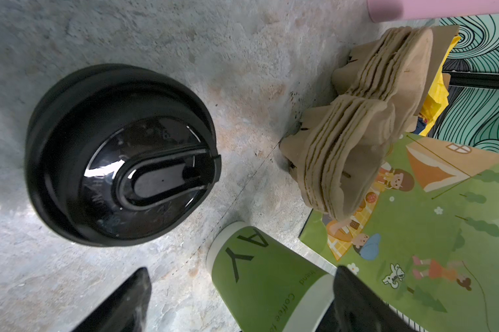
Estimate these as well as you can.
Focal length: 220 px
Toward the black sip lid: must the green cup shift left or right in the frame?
left

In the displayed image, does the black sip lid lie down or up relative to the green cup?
up

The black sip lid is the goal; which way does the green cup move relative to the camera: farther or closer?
closer

